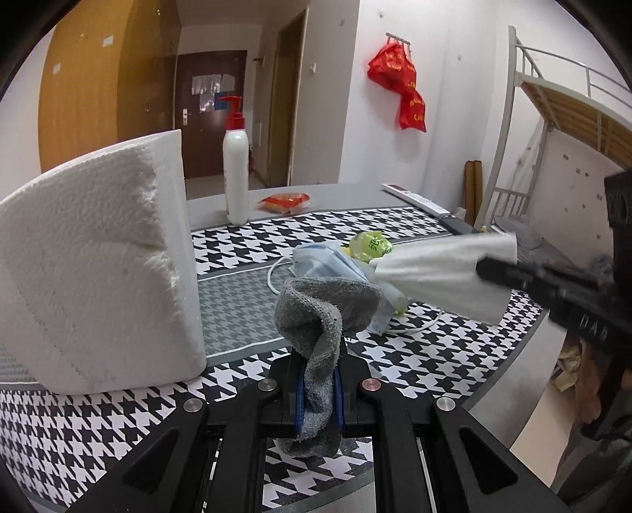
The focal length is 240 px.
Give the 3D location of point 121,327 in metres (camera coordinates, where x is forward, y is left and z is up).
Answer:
(0.104, 0.113, -0.031)

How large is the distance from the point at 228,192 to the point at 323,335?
1.032 feet

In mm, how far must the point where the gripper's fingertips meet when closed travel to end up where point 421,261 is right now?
95

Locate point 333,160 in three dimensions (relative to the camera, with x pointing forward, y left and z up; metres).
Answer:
(1.425, -0.097, 0.728)

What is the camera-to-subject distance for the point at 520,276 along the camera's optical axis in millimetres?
116

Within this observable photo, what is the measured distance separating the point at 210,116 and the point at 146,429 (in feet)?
12.78

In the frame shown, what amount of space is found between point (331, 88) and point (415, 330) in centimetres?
160.0

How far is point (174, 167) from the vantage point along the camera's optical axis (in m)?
0.15

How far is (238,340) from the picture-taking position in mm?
195

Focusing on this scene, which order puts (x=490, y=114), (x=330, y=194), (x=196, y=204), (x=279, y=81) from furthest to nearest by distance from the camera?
1. (x=279, y=81)
2. (x=490, y=114)
3. (x=330, y=194)
4. (x=196, y=204)

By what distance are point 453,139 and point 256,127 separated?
8.422 ft

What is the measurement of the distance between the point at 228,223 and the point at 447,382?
36.5 cm

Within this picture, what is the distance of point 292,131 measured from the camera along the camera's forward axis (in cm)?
191.1

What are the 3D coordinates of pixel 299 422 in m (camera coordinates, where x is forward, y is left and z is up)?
(0.068, 0.006, -0.048)

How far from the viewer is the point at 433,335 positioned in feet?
0.71

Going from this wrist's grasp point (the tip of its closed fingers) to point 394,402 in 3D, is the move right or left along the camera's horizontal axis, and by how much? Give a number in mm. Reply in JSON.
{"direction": "right", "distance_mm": 25}

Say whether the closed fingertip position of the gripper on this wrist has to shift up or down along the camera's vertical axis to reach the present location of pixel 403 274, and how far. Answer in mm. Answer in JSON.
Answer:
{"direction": "up", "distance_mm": 35}

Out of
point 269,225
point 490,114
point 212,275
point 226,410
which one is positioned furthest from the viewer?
point 490,114

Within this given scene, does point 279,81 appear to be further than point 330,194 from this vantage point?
Yes

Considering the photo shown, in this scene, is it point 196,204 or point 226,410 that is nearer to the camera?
point 226,410

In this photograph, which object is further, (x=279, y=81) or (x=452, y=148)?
(x=279, y=81)

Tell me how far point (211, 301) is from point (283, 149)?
2.76m

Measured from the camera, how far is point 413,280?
16.9cm

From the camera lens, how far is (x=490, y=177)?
3.505 ft

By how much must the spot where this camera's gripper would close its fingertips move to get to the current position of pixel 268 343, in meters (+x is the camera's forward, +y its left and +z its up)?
(0.065, 0.041, -0.023)

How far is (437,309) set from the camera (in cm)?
24.6

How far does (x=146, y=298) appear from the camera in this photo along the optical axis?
4.09 inches
